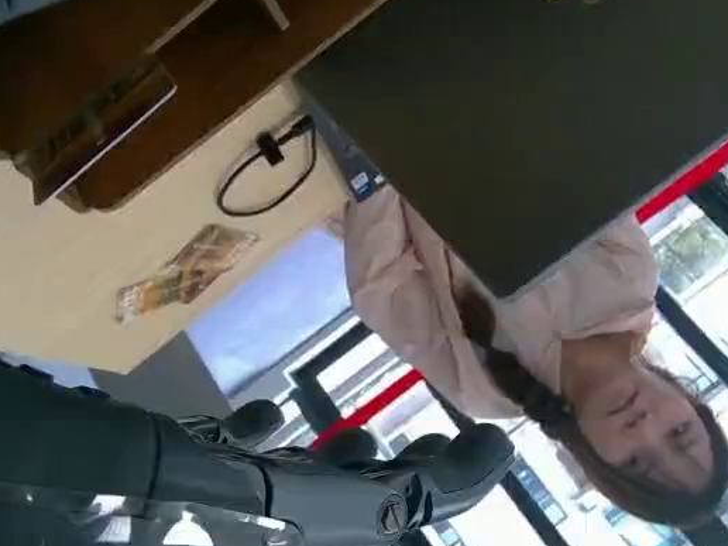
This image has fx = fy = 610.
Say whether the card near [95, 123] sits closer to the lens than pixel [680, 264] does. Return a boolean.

true

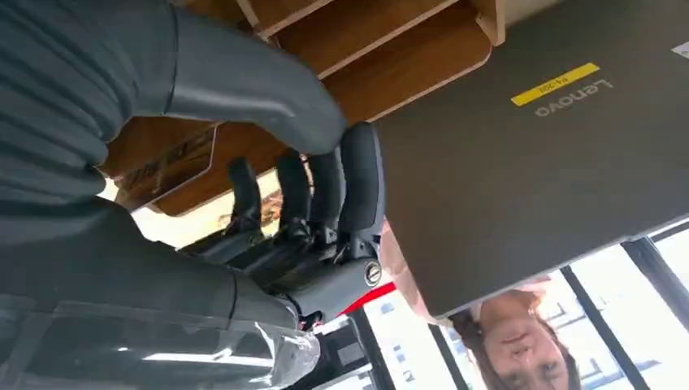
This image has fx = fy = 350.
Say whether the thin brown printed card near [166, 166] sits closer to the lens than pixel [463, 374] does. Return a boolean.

true

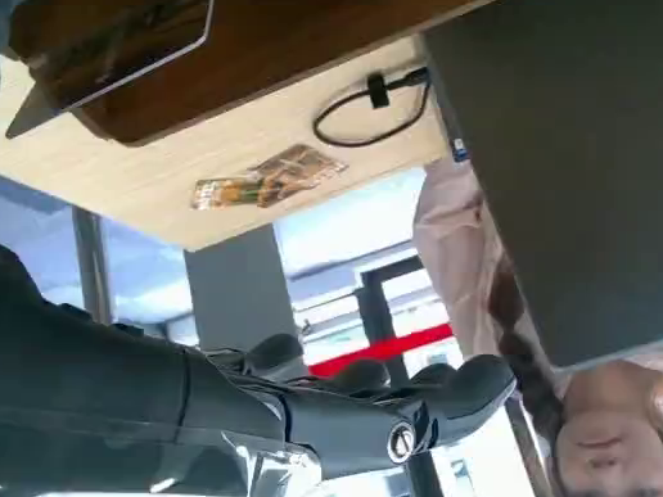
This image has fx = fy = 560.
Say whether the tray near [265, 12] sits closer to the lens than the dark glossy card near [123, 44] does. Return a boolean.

false

